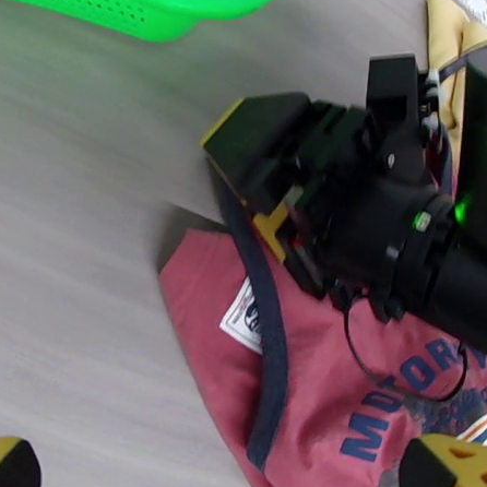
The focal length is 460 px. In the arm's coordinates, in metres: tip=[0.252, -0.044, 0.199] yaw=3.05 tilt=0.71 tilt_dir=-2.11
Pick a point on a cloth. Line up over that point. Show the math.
Cloth: at (321, 412)
Where the gripper would land: (96, 377)
Offset right in the image: about 0.138 m
Offset up in the image: about -0.024 m
Image right, in the arm's axes = (cos(yaw), sin(yaw)) = (cos(3.05), sin(3.05)) = (-0.996, 0.091)
Image up, in the arm's axes = (-sin(yaw), cos(yaw)) = (-0.091, -0.996)
Move = offset right * image right + offset up * image up = 0.138 * (-0.996, 0.091) + (-0.024) * (-0.091, -0.996) = (-0.135, 0.036) m
New position = tip + move = (0.252, -0.044) + (-0.135, 0.036) = (0.117, -0.008) m
Length of the move = sqrt((-0.135)^2 + 0.036^2) = 0.140 m
Already lined up (within 0.02 m)? 0.140 >= 0.02, so no
